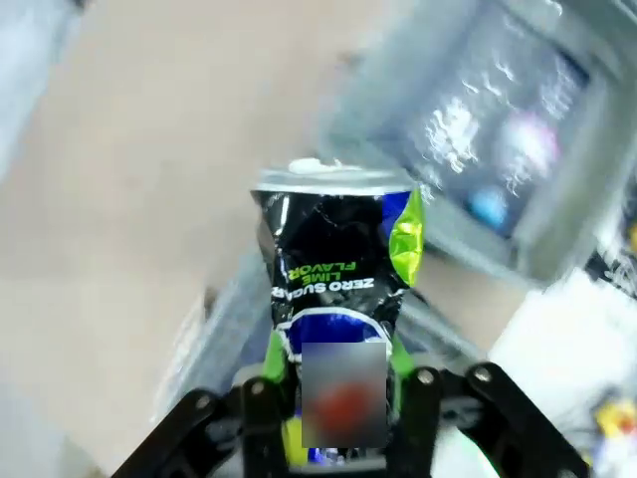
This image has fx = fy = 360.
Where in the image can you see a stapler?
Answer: not found
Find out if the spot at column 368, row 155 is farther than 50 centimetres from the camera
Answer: no
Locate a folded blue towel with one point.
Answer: not visible
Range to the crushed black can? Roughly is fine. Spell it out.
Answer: eleven centimetres
